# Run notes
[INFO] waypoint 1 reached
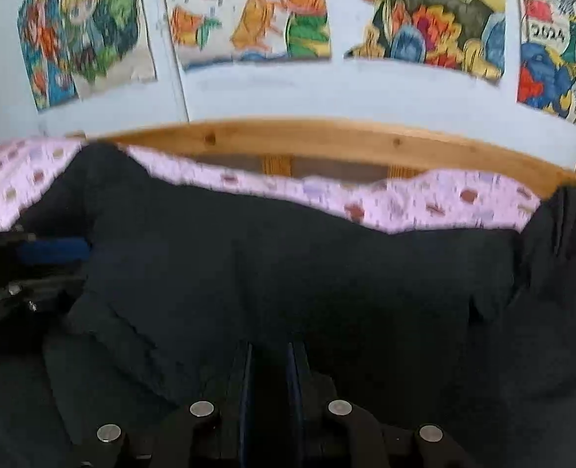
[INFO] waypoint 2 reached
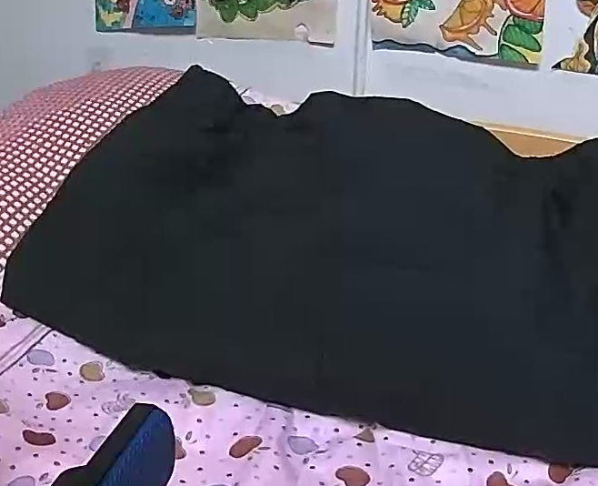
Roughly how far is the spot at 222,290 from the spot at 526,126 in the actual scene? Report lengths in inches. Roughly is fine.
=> 24 inches
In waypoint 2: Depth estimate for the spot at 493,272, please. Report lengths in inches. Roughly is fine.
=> 13 inches
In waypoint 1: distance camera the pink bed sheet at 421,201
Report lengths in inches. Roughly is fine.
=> 10 inches
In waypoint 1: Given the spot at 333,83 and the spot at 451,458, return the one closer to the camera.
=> The spot at 451,458
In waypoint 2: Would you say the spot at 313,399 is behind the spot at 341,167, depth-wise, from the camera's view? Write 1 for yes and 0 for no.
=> 0
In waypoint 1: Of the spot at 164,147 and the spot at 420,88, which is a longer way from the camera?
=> The spot at 164,147
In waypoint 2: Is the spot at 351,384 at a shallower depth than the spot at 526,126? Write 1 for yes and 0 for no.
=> 1
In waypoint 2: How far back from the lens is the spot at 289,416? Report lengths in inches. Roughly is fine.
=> 13 inches
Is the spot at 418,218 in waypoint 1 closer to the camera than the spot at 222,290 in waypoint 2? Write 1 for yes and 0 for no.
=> 1
